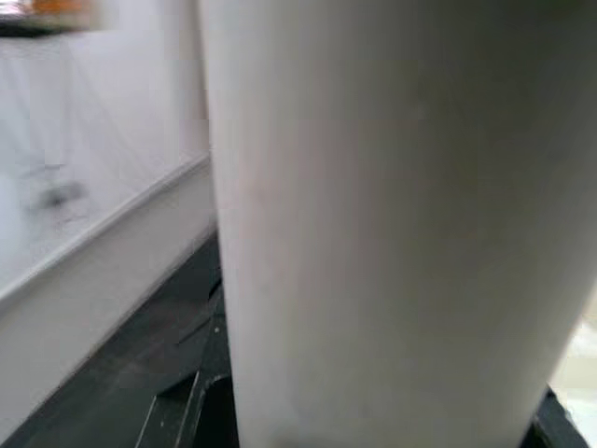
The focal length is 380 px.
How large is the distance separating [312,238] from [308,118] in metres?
0.016

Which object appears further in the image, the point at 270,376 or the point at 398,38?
the point at 270,376

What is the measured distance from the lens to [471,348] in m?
0.053

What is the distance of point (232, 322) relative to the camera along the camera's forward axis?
0.061m

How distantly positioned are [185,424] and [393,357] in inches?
1.31

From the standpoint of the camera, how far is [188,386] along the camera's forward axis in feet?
0.203

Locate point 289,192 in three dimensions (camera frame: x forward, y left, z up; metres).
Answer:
(0.049, 0.001, 0.003)

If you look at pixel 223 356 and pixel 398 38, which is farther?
pixel 223 356

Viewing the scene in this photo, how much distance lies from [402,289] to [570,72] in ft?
0.099

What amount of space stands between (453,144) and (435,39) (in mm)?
11

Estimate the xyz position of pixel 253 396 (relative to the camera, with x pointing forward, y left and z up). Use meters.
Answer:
(0.061, 0.008, -0.029)

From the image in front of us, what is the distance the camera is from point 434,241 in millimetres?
45

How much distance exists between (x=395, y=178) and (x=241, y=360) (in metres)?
0.038

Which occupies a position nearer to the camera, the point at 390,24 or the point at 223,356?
the point at 390,24

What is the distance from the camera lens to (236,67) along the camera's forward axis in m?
0.046

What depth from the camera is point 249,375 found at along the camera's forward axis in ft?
0.197

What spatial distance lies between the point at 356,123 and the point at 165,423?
52 mm

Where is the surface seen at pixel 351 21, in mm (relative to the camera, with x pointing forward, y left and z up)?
(38, -5, 20)

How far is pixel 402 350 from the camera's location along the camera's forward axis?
53 millimetres

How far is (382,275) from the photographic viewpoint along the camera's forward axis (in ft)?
0.159

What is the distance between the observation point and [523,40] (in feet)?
0.122
